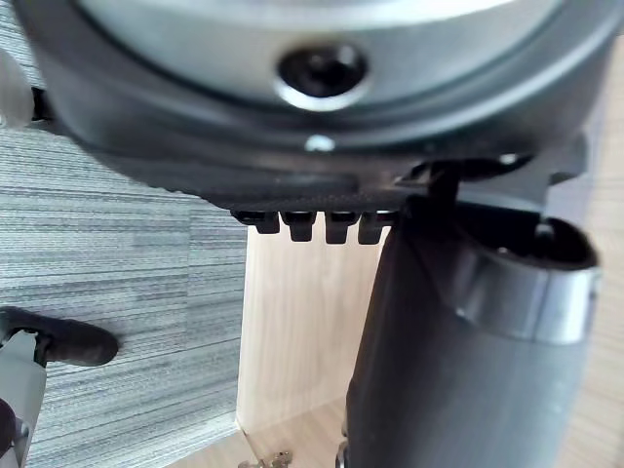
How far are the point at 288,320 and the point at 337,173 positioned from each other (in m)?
0.639

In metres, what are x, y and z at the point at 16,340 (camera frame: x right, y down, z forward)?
(-0.465, 0.135, 0.431)

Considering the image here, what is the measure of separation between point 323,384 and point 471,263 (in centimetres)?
78.9

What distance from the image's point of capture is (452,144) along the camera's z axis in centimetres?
5.3

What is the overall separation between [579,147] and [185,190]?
0.089 meters

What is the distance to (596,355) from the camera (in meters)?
0.492

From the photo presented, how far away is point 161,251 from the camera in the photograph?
1.839ft

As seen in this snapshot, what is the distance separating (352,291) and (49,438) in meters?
0.656

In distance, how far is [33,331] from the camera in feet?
1.491

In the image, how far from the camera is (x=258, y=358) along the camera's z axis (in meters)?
0.655

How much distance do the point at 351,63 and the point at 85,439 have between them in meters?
0.771

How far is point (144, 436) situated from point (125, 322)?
0.255 metres

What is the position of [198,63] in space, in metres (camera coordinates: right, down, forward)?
(-0.019, -0.029, 0.045)

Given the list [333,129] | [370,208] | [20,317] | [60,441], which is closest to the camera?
[333,129]

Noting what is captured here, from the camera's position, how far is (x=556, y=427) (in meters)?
0.045

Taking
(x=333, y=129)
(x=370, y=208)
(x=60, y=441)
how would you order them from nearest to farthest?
(x=333, y=129)
(x=370, y=208)
(x=60, y=441)

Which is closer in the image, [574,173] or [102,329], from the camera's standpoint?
[574,173]

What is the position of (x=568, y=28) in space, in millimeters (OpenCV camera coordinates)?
(36, -33, 42)

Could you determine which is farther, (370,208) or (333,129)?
(370,208)

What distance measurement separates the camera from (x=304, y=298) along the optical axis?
26.77 inches

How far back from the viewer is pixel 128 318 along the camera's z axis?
1.803 feet

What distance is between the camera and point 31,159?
17.07 inches

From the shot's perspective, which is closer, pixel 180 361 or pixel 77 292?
pixel 77 292
